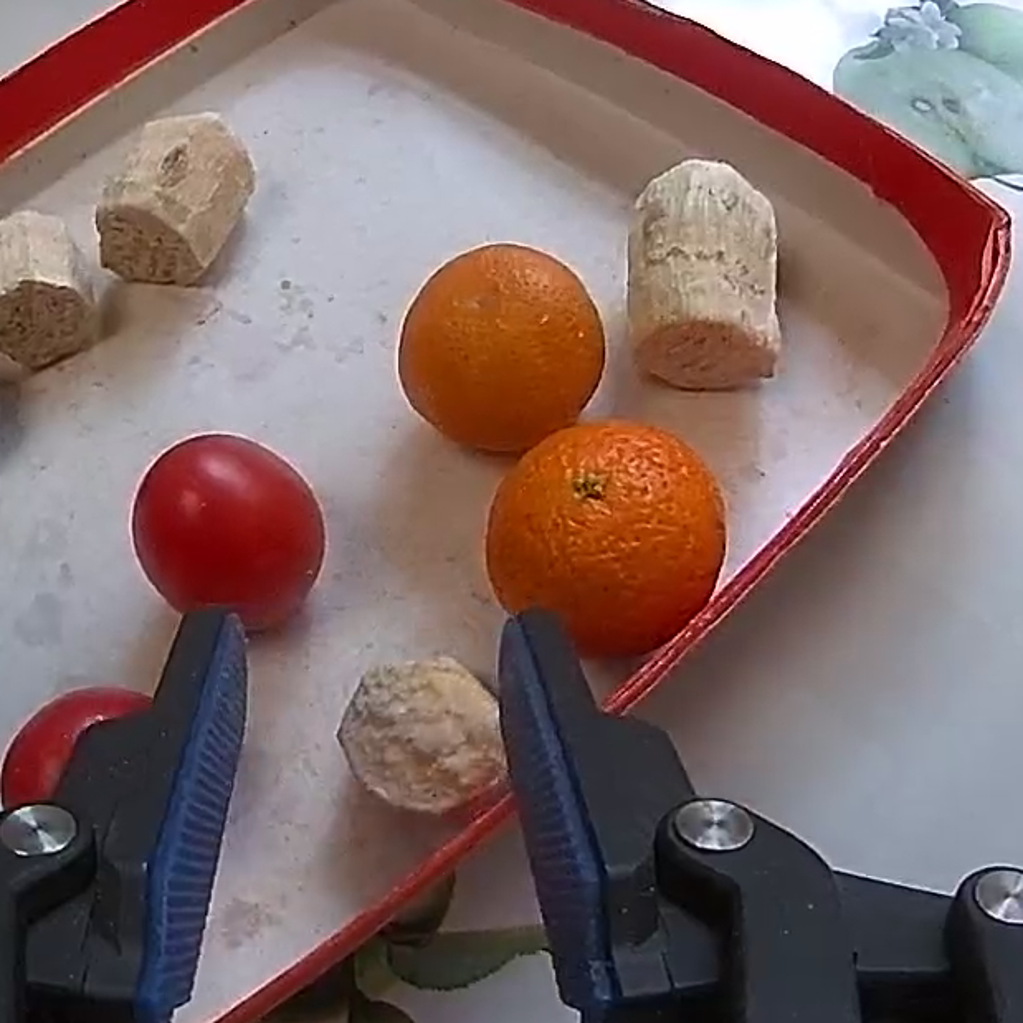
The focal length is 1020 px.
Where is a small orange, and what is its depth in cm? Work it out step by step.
Pixel: (498, 329)
Edges: (444, 434), (560, 261)
Span in the image = sqrt((560 - 444)^2 + (434 - 261)^2) = 208 px
Physical span ≈ 3.4 cm
Distance from the camera = focal length * physical span / span in the image = 1020 * 3.4 / 208 = 16.7 cm
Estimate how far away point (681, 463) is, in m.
0.140
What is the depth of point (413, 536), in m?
0.173
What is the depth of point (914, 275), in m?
0.178
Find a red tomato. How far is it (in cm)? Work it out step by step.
Pixel: (232, 531)
Edges: (135, 505), (322, 552)
Span in the image = sqrt((322 - 135)^2 + (552 - 505)^2) = 193 px
Physical span ≈ 3.0 cm
Distance from the camera = focal length * physical span / span in the image = 1020 * 3.0 / 193 = 15.9 cm
